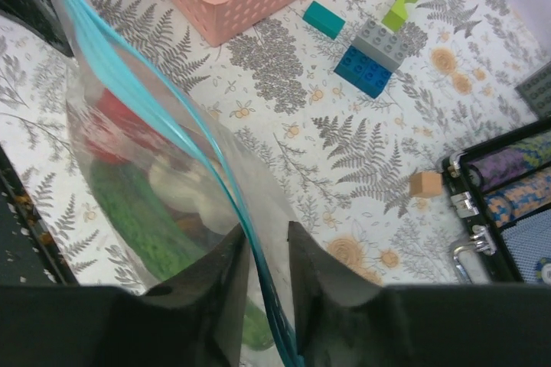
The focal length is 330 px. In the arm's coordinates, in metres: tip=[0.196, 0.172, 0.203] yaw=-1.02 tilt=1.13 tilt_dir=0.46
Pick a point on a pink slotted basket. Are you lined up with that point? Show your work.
Pink slotted basket: pixel (220, 18)
Going straight down, the gripper lands at: (234, 252)
Offset right in the picture ≈ -0.025 m
Offset up in the picture ≈ 0.233 m
Picture right, in the arm's axes = (cos(yaw), sin(yaw)) = (cos(-1.02), sin(-1.02)) = (0.523, -0.852)
Picture up, in the arm's axes = (-sin(yaw), cos(yaw)) = (0.852, 0.523)
Move = offset right × picture right + offset up × picture up = -0.025 × (0.523, -0.852) + 0.233 × (0.852, 0.523) = (0.185, 0.143) m
Goal = tip + move = (0.196, 0.172) + (0.185, 0.143) = (0.381, 0.315) m
Length of the move = √(0.185² + 0.143²) = 0.234 m
Lined up (within 0.02 m)? 0.234 ≥ 0.02, so no
